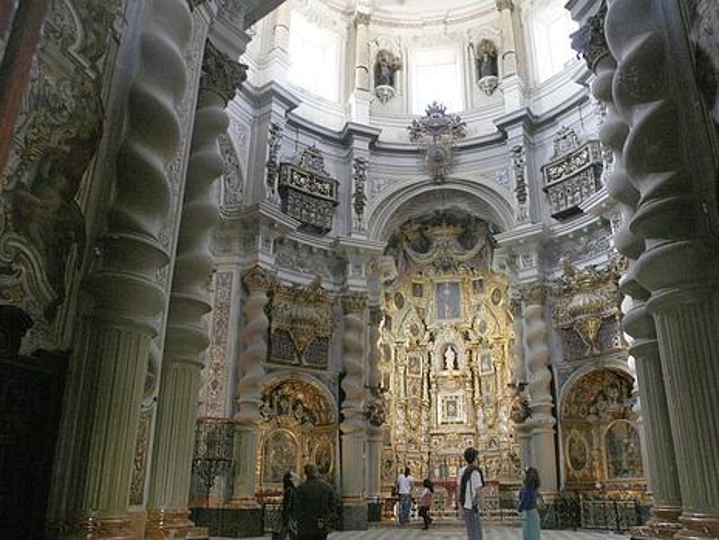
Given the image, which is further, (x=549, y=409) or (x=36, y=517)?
(x=549, y=409)

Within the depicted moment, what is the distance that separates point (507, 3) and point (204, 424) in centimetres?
1444

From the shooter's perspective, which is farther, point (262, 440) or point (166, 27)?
point (262, 440)

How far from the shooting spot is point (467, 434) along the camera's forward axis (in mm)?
18839

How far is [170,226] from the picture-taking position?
5.76 m

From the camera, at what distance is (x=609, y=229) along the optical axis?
47.7 feet

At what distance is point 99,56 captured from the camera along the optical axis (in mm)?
4927

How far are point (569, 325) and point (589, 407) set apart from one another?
2.05 meters

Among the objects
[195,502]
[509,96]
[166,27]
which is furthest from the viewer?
[509,96]

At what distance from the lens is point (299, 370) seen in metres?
15.1

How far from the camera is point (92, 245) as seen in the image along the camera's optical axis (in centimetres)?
480

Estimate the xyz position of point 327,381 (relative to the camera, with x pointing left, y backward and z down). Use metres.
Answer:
(0.79, -15.57, 2.76)

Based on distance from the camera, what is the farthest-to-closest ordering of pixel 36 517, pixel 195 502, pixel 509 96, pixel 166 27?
pixel 509 96 > pixel 195 502 > pixel 166 27 > pixel 36 517

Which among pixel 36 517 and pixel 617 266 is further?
pixel 617 266

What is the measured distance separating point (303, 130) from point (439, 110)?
4170 mm

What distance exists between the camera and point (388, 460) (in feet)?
59.7

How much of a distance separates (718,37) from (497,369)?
15.1m

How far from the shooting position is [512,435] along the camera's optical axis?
17978mm

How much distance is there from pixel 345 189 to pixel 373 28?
18.6 feet

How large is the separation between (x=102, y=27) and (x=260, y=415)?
35.8ft

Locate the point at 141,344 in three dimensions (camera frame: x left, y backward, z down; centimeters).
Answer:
(161, -477, 55)

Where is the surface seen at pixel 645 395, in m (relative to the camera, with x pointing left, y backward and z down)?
(-2.76, -5.88, 1.21)

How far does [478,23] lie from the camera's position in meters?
19.2
